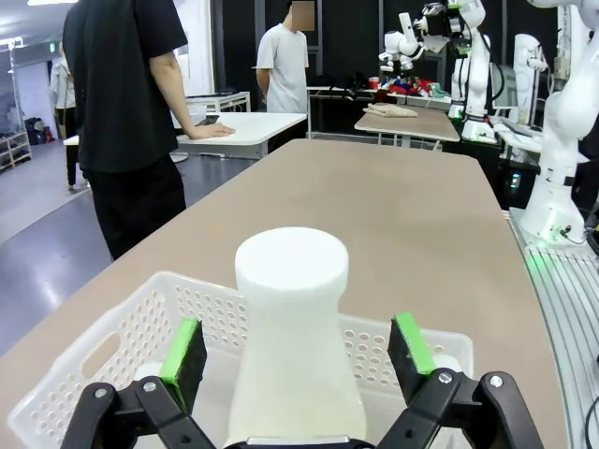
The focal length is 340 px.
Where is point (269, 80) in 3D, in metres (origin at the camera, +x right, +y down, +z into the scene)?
(-0.215, -1.118, 2.362)

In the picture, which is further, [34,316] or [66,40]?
[34,316]

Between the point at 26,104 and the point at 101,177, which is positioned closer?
the point at 101,177

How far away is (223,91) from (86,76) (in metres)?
4.776

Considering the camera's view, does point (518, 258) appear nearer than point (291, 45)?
Yes

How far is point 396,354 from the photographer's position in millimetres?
135

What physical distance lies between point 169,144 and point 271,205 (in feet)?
2.213

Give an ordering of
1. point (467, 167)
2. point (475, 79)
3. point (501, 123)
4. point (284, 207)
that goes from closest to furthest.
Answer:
point (284, 207) < point (467, 167) < point (475, 79) < point (501, 123)

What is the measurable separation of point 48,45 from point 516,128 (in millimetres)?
8199

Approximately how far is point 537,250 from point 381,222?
497 millimetres

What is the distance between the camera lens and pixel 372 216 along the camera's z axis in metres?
0.576

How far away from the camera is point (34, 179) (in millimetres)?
3925

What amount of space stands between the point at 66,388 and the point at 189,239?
0.334 m

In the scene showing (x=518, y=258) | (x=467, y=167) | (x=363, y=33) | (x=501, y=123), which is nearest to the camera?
(x=518, y=258)

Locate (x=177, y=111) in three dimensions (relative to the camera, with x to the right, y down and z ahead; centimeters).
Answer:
(-42.0, -41.4, 108.2)

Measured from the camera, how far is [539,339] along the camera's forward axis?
0.304m

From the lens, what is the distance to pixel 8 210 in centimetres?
299.8

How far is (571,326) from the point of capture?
0.477 m

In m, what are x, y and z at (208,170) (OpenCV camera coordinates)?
(-0.978, -0.653, 3.578)

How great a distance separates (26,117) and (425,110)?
7235 millimetres

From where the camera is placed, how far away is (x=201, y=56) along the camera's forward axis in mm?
5026

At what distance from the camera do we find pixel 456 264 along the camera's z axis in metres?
0.443

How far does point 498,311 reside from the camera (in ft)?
1.159
